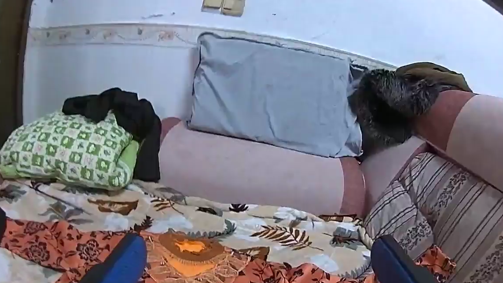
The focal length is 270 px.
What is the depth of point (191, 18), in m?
0.998
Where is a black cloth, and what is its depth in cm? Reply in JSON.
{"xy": [135, 115], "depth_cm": 86.5}
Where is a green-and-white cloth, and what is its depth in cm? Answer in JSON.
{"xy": [71, 149], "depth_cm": 68.5}
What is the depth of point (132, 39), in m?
1.021
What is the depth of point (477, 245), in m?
0.423
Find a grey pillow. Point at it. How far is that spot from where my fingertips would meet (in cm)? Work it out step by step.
Where the fingertips would meet: pixel (259, 229), depth ≈ 12.9 cm
Grey pillow: pixel (269, 93), depth ≈ 94.8 cm
Forward = object depth - fingertip depth = 94.8 - 12.9 = 81.9 cm
Right of the fingertips ≈ 4.5 cm
Down from the fingertips ≈ -25.3 cm
Total distance = √(forward² + right² + down²) = √(81.9² + 4.5² + (-25.3)²) = 85.8 cm
